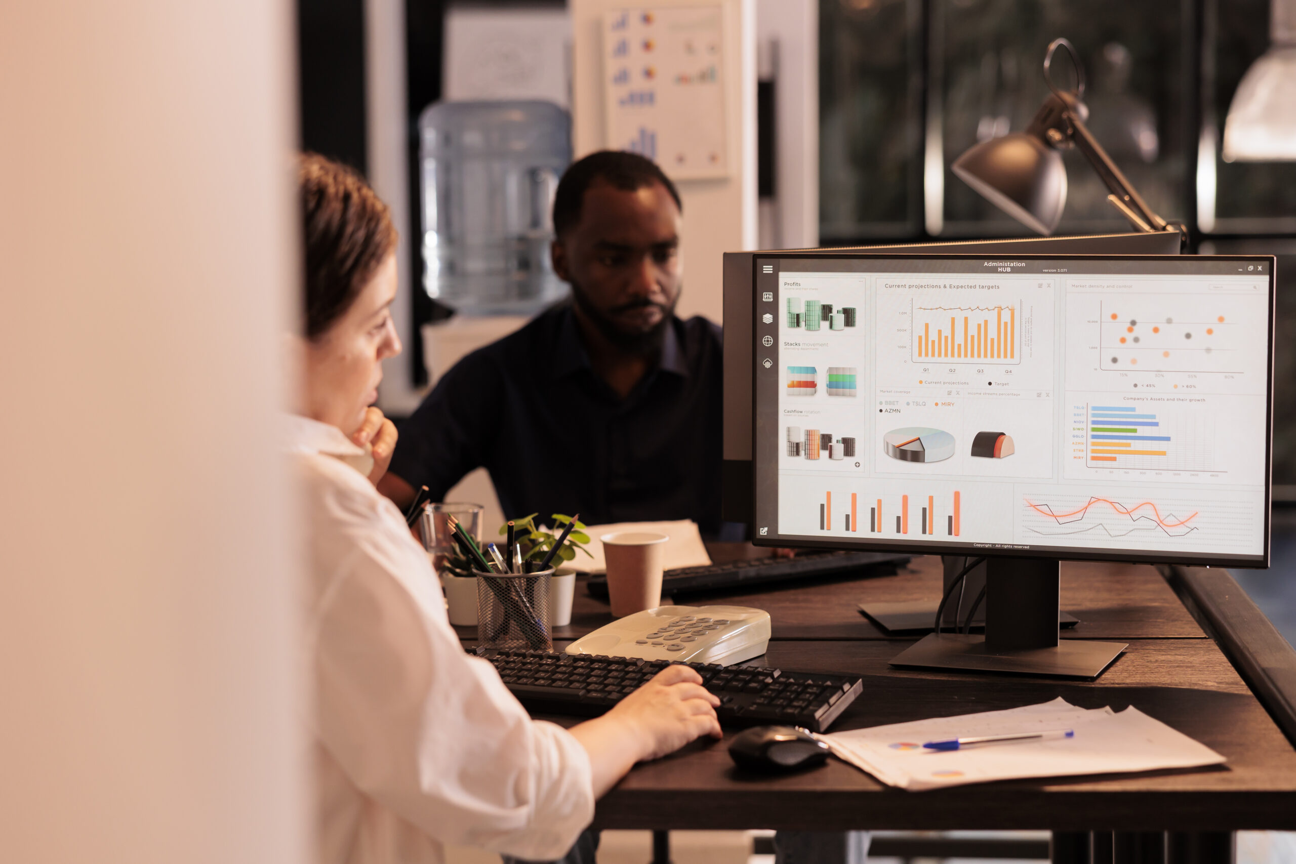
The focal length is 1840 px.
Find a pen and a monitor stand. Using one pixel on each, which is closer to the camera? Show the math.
Pen: at (1000, 739), depth ≈ 161.9 cm
Monitor stand: at (1015, 628), depth ≈ 187.6 cm
Compare the depths: 161.9 < 187.6
Closer to the camera: pen
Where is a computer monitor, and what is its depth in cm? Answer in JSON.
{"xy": [1015, 418], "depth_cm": 185.0}
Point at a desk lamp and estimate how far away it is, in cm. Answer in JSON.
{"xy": [1042, 168], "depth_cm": 254.3}
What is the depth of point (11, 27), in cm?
93.3
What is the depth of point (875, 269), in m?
1.88
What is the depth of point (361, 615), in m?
1.43
